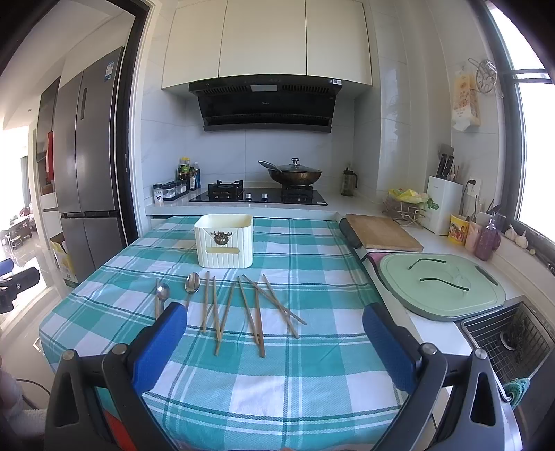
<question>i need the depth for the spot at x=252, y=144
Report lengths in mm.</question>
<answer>1432 mm</answer>
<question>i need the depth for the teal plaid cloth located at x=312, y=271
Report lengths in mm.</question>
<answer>604 mm</answer>
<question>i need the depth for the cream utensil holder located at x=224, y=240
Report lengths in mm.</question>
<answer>571 mm</answer>
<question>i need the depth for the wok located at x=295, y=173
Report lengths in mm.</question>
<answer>1109 mm</answer>
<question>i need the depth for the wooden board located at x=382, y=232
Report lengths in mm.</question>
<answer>678 mm</answer>
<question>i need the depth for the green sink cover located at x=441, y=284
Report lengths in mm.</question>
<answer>378 mm</answer>
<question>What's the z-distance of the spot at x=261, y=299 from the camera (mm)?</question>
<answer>483 mm</answer>
